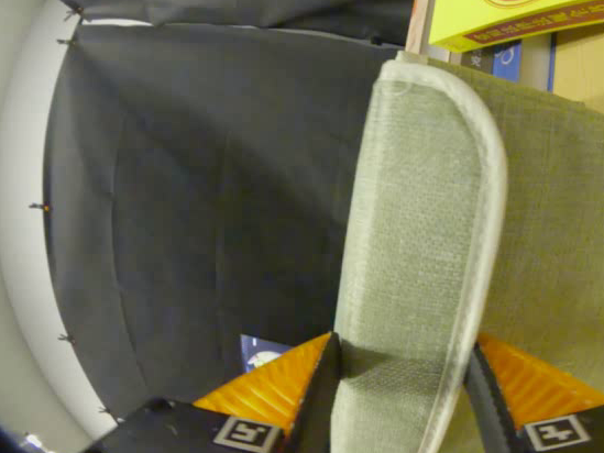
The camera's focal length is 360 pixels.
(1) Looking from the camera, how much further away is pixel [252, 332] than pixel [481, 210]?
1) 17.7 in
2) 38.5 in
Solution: 2
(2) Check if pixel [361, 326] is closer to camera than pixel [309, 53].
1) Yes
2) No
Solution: 1
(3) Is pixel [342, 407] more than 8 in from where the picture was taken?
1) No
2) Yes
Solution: 1
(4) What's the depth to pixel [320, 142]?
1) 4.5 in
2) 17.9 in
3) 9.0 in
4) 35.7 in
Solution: 4
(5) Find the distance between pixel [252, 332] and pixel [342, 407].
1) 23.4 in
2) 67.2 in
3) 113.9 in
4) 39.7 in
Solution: 4
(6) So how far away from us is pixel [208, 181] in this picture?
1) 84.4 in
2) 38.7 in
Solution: 2
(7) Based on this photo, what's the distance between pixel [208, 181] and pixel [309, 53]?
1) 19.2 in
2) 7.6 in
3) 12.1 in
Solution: 1
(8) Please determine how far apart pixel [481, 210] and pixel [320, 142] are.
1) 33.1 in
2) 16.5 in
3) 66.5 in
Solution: 1
